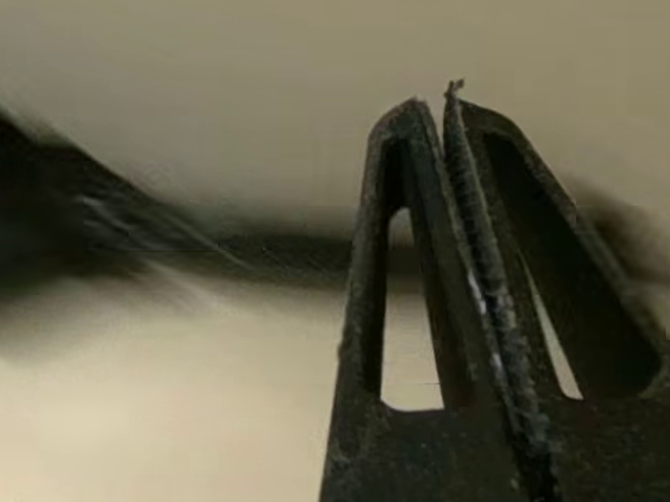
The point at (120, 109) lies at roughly 36.7 cm from the camera.
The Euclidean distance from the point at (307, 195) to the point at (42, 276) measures 11.8 cm.
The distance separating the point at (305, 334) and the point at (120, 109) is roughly 12.9 cm.
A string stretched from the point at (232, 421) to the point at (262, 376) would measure 2.6 cm.
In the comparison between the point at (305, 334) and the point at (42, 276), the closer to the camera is the point at (42, 276).
